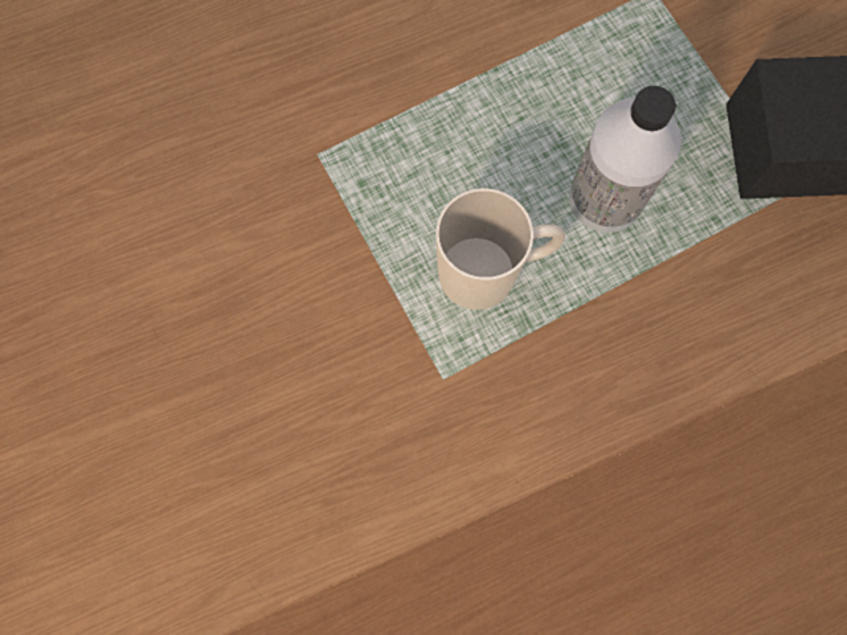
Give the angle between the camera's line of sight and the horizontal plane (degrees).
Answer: 75 deg.
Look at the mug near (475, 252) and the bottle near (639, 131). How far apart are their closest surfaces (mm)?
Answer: 42 millimeters.
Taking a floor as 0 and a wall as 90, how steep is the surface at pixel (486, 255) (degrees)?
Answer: 0 deg.
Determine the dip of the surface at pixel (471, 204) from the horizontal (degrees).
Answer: 89 deg.
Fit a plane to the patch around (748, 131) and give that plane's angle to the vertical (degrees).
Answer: 0 deg.
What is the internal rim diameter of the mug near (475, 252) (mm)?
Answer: 72 millimeters.
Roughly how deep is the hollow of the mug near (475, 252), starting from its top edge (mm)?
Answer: 98 millimeters.
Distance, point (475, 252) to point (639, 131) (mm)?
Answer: 193 millimeters.
